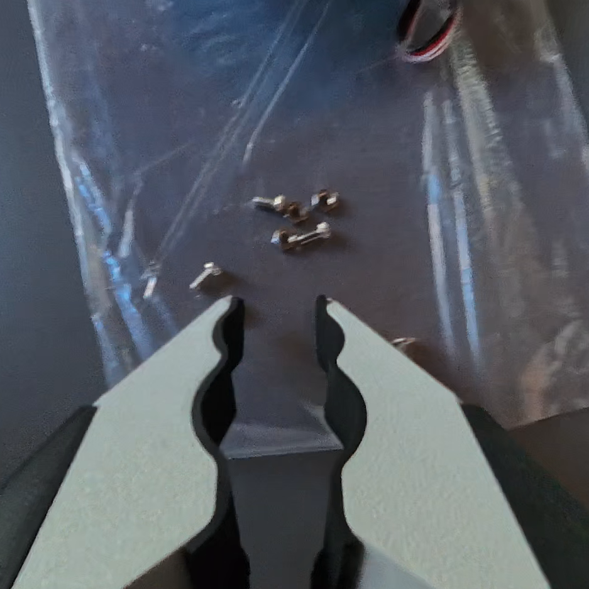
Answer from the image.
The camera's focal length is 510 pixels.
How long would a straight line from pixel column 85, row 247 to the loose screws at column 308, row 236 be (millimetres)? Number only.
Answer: 73
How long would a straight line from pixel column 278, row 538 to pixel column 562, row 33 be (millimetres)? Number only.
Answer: 199
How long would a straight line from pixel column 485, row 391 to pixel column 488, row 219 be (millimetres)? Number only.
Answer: 58
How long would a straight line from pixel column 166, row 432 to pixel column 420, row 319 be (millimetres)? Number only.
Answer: 104
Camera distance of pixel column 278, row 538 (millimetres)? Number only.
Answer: 146
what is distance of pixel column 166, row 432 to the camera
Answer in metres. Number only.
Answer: 0.086
